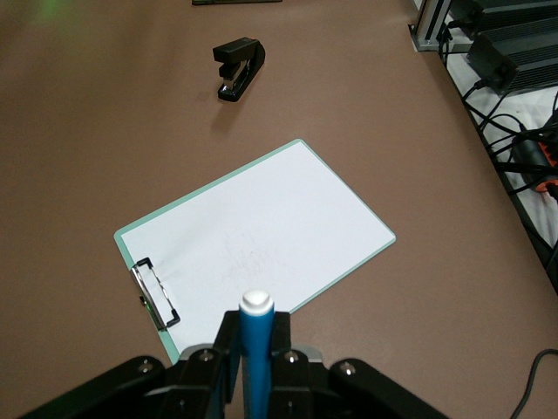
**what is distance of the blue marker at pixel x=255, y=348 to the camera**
About 14.6 centimetres

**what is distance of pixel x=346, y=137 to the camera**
About 54.3 centimetres

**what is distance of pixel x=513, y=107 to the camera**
About 59.0 centimetres

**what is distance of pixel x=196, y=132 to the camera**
About 55.2 centimetres

